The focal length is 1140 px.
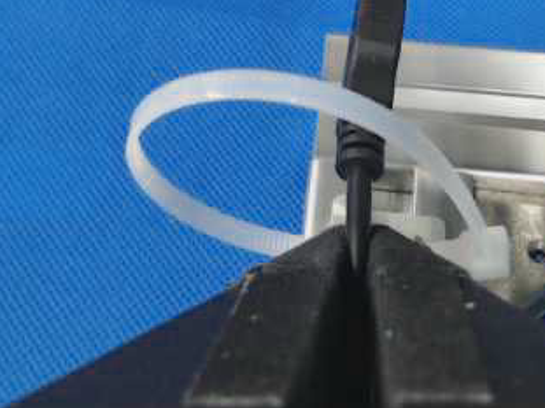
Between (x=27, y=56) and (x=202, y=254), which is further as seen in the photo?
(x=27, y=56)

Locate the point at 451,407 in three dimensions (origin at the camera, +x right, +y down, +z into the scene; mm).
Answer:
(13, 15, 84)

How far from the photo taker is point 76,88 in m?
0.251

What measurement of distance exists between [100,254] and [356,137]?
79mm

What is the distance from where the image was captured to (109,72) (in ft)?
0.830

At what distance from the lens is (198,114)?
247mm

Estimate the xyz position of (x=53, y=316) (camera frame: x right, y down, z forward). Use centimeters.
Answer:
(-4.2, 2.2, 22.3)

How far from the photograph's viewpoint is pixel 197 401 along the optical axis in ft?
0.281

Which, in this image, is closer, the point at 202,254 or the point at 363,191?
the point at 363,191

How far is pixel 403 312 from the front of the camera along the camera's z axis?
0.369 ft

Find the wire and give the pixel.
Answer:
[372, 32]

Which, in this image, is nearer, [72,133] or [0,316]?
[0,316]

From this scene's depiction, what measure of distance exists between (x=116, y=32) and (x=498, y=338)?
0.173 m

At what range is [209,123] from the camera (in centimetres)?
24.6

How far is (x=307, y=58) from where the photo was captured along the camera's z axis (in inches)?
10.00

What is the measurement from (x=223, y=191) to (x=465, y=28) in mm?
69

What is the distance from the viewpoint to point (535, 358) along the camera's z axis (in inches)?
3.81

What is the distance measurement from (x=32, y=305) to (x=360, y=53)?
9.0 centimetres
